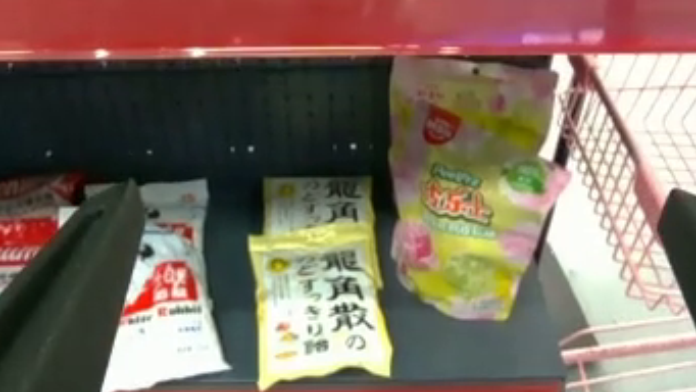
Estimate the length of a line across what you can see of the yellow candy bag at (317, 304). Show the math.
Real size: about 11.4 cm
Opposite edges: (258, 311), (376, 299)
Size in pixels = sqrt((376 - 258)^2 + (311 - 299)^2) = 119 px
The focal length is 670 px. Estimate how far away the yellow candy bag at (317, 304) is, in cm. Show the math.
Depth = focal length * real size / size in pixels = 670 * 11.4 / 119 = 64.2 cm
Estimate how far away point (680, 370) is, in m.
1.120
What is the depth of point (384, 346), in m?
0.627
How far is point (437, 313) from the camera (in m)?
0.674
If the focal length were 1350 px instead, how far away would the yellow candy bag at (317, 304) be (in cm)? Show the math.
Depth = focal length * real size / size in pixels = 1350 * 11.4 / 119 = 129.3 cm
